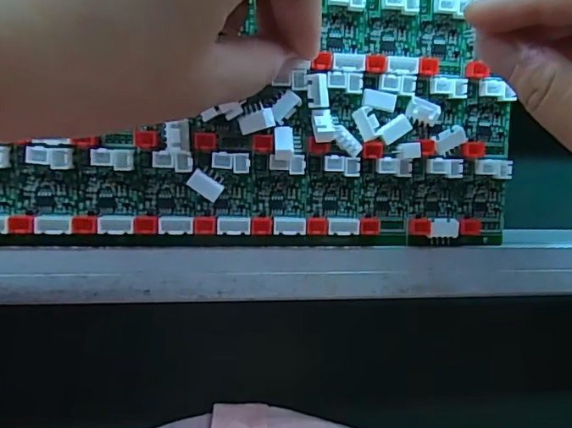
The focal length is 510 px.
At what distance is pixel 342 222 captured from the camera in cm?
20.7

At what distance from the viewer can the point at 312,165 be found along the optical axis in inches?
8.25

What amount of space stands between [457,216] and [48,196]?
16.5cm

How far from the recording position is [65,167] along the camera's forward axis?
20.1 cm

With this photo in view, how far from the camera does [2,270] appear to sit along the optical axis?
20.7 cm

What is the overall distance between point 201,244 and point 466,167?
11.6cm

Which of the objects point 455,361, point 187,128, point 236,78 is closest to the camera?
point 236,78

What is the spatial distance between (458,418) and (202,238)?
0.651ft

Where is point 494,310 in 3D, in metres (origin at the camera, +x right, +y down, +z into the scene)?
(0.126, 0.059, 0.299)

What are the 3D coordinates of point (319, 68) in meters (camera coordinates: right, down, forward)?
(0.014, -0.057, 0.199)

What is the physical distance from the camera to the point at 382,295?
0.216 metres

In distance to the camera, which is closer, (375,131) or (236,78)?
(236,78)

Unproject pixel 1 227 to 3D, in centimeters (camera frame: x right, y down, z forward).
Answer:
(-10.4, 0.5, 20.0)

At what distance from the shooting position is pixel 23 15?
0.105 meters

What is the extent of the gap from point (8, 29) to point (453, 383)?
0.289m

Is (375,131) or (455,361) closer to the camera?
(375,131)

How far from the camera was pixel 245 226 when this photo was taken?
0.206m

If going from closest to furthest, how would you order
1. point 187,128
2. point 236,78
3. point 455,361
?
point 236,78, point 187,128, point 455,361

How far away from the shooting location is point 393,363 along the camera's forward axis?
0.320 metres

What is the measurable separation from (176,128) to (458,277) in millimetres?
133

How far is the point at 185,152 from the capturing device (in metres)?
0.201

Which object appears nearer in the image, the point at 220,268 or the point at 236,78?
the point at 236,78

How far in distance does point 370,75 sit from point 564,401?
0.206 m
